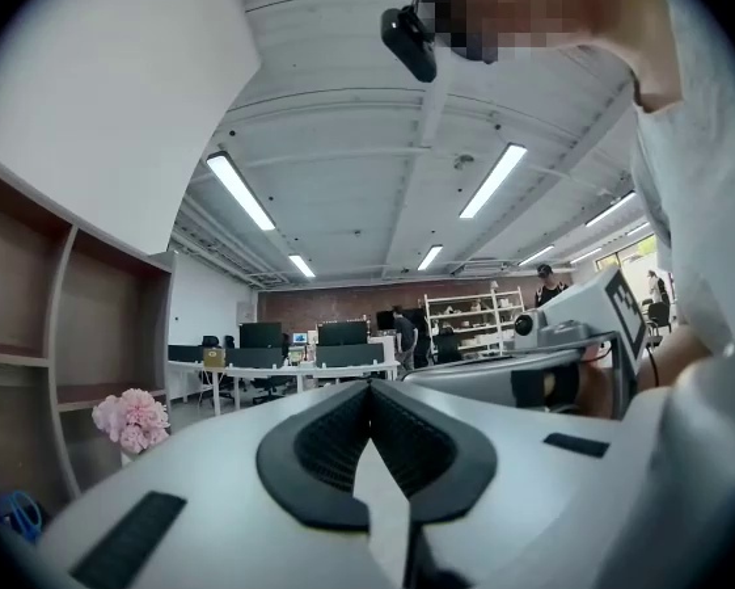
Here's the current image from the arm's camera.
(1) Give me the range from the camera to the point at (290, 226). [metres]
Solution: about 2.88 metres
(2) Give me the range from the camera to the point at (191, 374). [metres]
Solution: about 2.58 metres
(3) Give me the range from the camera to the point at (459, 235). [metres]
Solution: about 3.59 metres
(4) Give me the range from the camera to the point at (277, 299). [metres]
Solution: about 4.58 metres
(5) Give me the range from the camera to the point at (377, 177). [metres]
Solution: about 2.07 metres
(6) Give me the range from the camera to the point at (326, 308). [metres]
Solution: about 4.57 metres
